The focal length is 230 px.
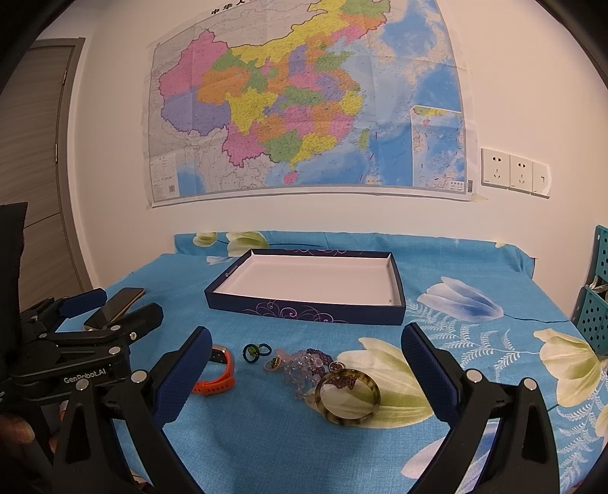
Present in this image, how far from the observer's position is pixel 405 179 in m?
0.455

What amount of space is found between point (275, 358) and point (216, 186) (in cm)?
49.5

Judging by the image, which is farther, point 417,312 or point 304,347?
point 417,312

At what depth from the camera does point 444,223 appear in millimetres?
465

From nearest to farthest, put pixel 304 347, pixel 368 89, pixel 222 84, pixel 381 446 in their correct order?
pixel 381 446, pixel 304 347, pixel 368 89, pixel 222 84

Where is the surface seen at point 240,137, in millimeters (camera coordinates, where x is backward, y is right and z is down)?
(-504, -162, -311)

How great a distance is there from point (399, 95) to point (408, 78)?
5.6cm

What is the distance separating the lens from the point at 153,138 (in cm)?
55.6

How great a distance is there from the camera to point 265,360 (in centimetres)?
24.7

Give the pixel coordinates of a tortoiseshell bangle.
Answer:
(348, 397)

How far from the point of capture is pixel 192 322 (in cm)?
31.4

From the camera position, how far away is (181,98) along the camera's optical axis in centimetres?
48.6

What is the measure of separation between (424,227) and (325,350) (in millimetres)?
383

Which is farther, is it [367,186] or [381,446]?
[367,186]

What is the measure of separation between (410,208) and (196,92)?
0.650 meters

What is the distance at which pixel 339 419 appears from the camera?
0.168m

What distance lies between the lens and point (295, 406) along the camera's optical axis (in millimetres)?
189

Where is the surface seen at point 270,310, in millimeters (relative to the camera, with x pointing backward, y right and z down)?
(-321, -49, 67)
